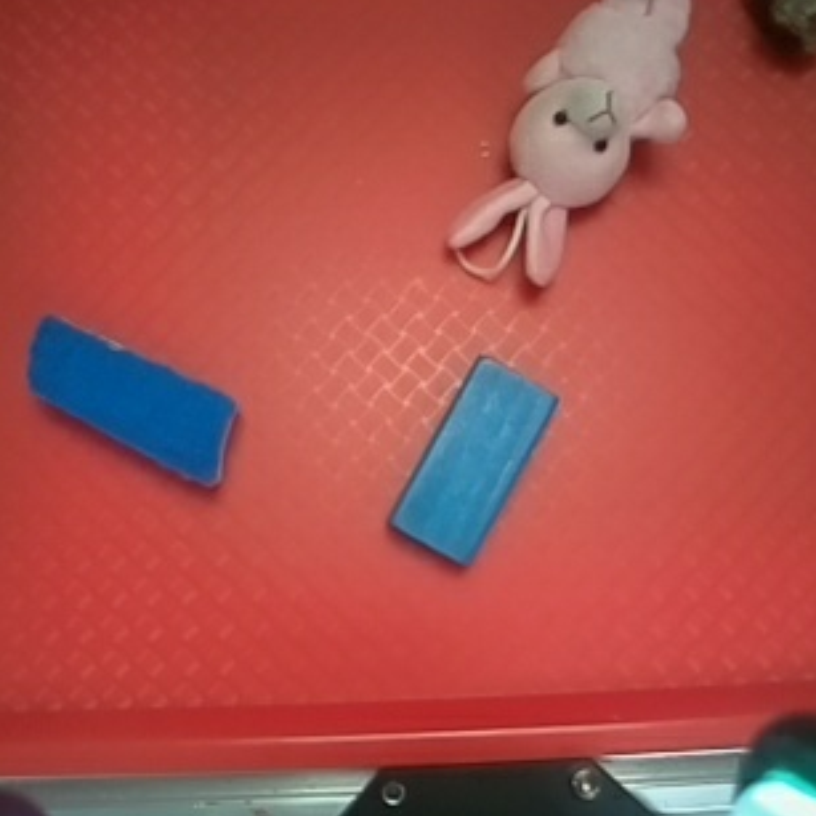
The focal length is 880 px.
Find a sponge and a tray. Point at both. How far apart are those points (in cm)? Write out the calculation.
Sponge: pixel (134, 400), depth ≈ 27.7 cm
Tray: pixel (415, 713), depth ≈ 27.5 cm
Offset in the image plane ≈ 13.3 cm
Depth offset = 27.7 − 27.5 = 0.2 cm
Distance = √(offset in the image plane² + depth offset²) = √(13.3² + 0.2²) = 13.3 cm
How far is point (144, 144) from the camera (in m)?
0.291
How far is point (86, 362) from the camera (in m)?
0.279
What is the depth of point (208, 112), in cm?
29.2
